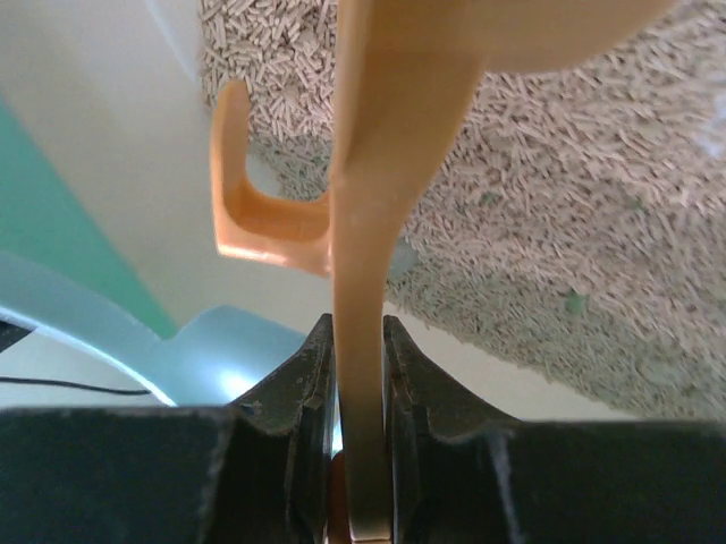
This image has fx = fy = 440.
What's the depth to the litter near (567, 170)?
5.6 inches
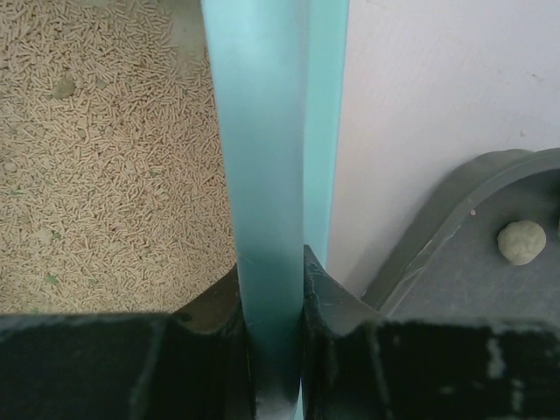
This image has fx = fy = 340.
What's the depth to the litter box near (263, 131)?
2.1 inches
